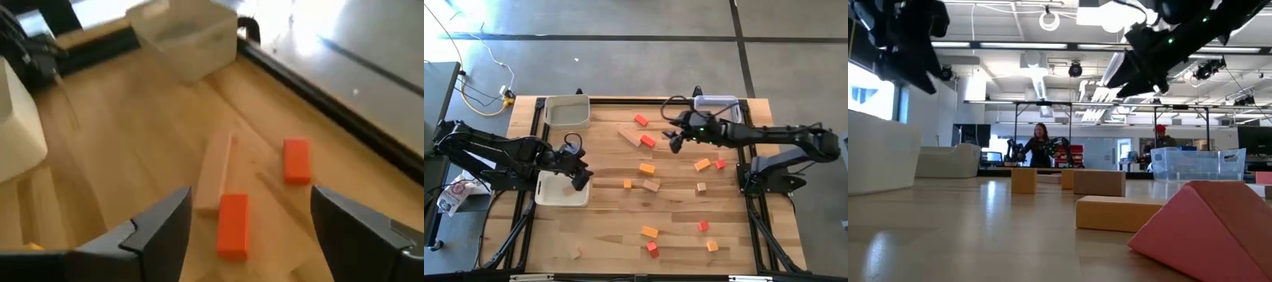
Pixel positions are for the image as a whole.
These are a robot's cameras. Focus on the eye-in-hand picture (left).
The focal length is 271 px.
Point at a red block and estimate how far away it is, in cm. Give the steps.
Pixel: (232, 223)
Opposite edges: (233, 194), (233, 259)
Span in pixels = 259 - 194 = 65 px
Real span ≈ 6.5 cm
Depth = focal length · real span / span in pixels = 271 · 6.5 / 65 = 27.1 cm
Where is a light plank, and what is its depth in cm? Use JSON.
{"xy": [216, 169], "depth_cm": 33.0}
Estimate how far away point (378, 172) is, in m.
0.322
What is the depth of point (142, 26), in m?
0.525
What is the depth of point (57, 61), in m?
0.524
